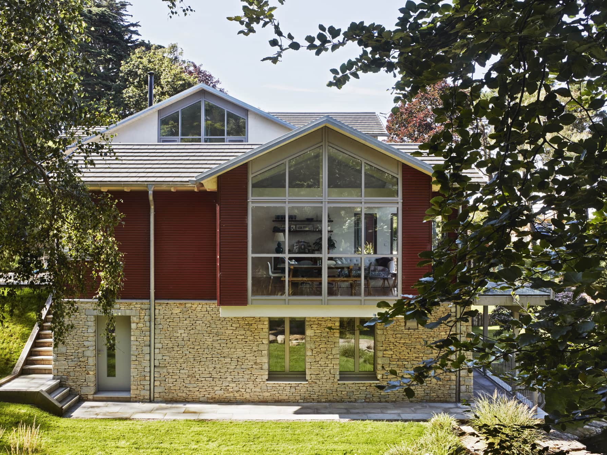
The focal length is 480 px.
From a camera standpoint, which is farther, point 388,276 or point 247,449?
point 388,276

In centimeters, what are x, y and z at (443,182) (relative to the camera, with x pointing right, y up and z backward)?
(58, 18, -198)

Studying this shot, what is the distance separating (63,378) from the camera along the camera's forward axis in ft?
37.3

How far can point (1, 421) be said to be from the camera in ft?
29.8

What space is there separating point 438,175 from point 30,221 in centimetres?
509

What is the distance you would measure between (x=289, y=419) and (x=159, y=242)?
5080mm

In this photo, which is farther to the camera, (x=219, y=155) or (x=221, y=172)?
(x=219, y=155)

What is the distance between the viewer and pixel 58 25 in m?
5.23

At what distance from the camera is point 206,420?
9.99 m

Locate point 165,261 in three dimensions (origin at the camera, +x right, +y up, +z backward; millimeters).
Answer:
(-3345, -817, -11567)

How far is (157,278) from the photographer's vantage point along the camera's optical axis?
11.5m

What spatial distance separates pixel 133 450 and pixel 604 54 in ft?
29.3

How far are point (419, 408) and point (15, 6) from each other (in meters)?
10.5

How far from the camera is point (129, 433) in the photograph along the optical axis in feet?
29.8

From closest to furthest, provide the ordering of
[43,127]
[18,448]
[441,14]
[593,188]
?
[593,188] → [441,14] → [43,127] → [18,448]

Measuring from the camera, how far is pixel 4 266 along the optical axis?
17.8ft

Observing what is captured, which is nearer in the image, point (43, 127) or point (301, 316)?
point (43, 127)

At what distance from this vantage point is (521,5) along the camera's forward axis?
5.79 ft

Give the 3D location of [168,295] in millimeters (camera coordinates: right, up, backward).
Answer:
(-3251, -1632, -11498)

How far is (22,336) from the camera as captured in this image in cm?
1261

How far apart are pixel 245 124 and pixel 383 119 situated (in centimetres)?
1195

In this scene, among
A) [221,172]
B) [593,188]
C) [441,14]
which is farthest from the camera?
[221,172]

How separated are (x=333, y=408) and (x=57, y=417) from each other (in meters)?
5.91
